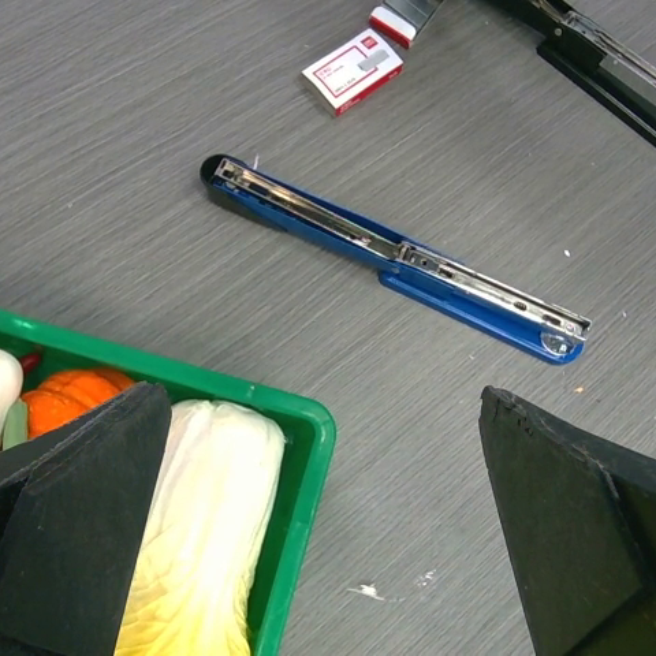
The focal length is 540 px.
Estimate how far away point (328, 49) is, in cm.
41.0
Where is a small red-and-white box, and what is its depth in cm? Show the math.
Position in the image: (365, 62)
Edges: (338, 48), (370, 94)
Size in the image = sqrt((370 - 338)^2 + (94 - 48)^2) = 56 px
Actual size: about 4.2 cm
Distance = focal length * actual size / size in the image = 540 * 4.2 / 56 = 40.5 cm
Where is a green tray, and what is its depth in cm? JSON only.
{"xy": [308, 424], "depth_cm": 28.9}
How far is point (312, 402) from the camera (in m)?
0.29
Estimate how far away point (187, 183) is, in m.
0.37
